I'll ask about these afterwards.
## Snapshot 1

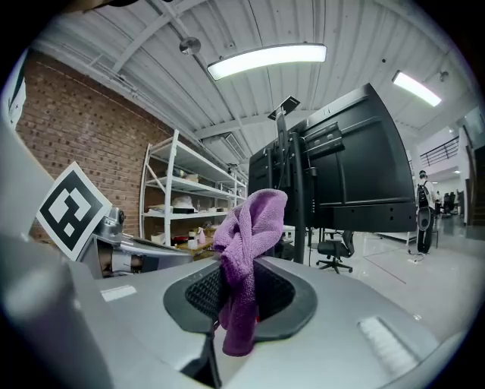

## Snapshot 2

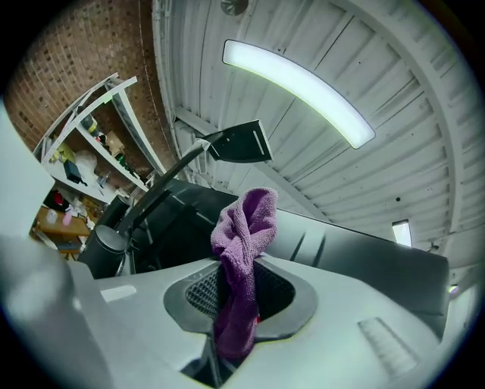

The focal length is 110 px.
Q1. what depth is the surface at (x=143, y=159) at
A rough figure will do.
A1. 173 centimeters

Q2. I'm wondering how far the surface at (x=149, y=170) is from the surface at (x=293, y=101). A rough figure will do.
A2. 276 centimeters

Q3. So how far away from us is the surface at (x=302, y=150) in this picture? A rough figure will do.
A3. 126 centimeters

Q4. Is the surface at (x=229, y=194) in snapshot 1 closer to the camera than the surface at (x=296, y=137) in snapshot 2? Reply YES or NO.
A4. NO

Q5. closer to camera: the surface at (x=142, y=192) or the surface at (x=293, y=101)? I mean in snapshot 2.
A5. the surface at (x=293, y=101)

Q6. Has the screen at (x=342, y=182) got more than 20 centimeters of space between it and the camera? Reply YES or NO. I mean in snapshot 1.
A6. YES

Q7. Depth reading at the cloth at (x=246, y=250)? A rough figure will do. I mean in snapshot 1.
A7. 9 centimeters

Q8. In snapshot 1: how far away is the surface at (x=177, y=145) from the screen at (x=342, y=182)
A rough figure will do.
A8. 151 centimeters

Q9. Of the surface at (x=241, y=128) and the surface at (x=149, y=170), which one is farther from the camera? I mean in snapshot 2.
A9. the surface at (x=149, y=170)

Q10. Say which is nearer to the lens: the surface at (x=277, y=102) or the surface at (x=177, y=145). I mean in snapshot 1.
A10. the surface at (x=177, y=145)

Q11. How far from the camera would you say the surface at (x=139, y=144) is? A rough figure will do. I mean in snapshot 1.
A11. 119 centimeters

